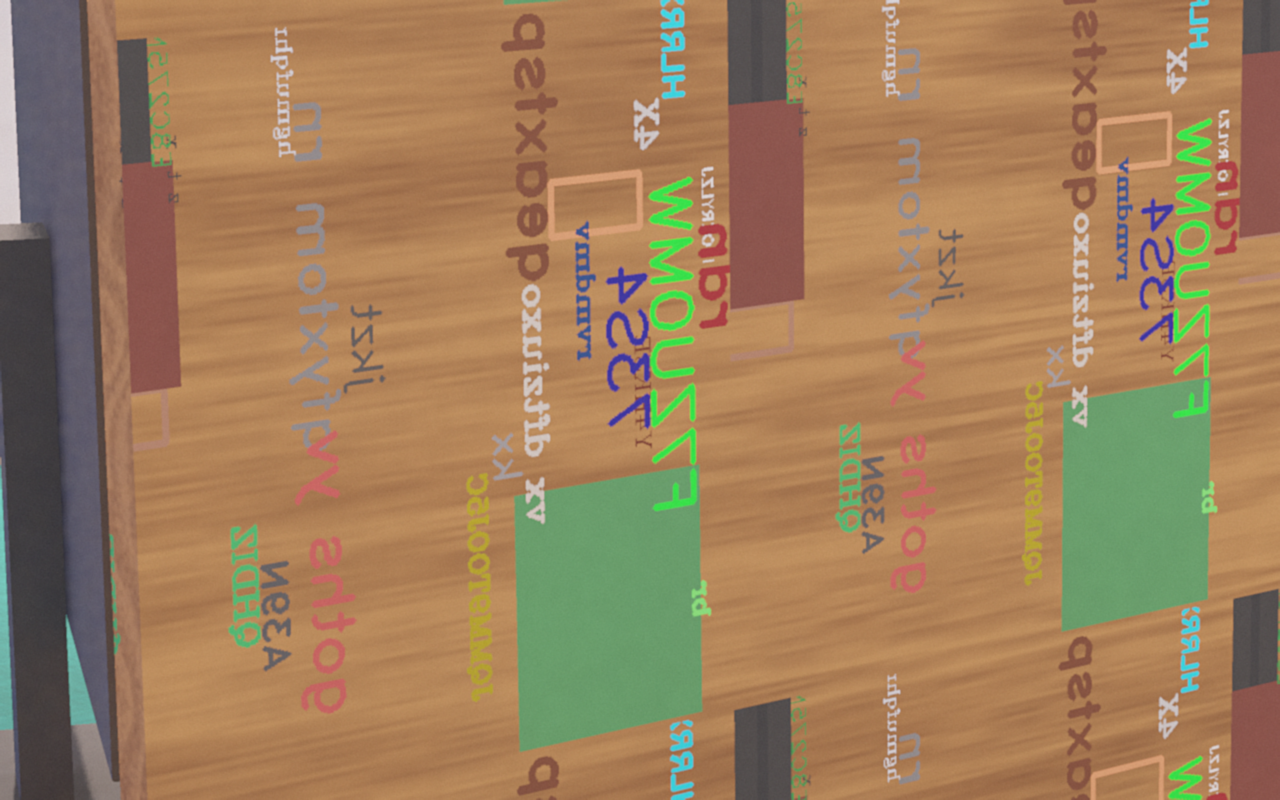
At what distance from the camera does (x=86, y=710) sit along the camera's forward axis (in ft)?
6.396

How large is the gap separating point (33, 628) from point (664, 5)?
1.618 feet

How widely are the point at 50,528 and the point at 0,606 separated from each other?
466 mm

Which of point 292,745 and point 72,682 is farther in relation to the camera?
point 72,682

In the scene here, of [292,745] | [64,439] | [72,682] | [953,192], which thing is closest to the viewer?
[292,745]

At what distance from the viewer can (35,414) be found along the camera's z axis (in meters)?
1.716

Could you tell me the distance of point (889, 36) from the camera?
4.953 feet

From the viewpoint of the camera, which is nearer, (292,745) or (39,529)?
(292,745)

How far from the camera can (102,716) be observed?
1.530 metres

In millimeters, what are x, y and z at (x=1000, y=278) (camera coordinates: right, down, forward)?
(153, -52, 1566)

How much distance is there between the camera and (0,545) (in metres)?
2.337

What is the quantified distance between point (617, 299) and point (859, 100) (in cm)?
14.2

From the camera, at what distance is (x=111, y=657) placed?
58.33 inches

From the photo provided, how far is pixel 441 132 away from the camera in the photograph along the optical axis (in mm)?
1382

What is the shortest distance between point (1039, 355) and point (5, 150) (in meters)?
4.142

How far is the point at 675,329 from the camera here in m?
1.463

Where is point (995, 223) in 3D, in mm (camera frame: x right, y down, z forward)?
(150, -75, 1560)

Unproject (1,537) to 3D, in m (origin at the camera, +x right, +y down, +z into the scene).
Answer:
(-0.408, 0.088, 2.360)

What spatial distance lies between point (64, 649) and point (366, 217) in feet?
1.475

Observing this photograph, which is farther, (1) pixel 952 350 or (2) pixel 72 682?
(2) pixel 72 682

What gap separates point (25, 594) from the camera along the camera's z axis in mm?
1731

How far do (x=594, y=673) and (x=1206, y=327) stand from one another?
357 mm

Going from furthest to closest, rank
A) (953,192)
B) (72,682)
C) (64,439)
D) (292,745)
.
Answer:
1. (72,682)
2. (64,439)
3. (953,192)
4. (292,745)
